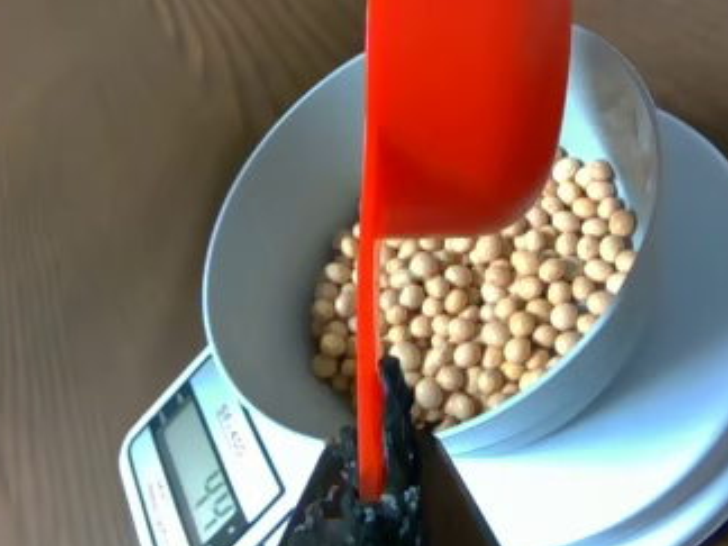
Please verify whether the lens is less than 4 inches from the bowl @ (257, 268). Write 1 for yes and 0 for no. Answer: 0
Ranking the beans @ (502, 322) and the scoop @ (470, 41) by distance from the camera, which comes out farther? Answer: The beans.
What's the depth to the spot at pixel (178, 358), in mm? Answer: 317 millimetres.
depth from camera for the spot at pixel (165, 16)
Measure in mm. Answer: 491 millimetres.
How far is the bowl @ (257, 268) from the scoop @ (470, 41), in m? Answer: 0.121 metres.
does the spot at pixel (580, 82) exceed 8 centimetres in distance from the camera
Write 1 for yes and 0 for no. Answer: 1
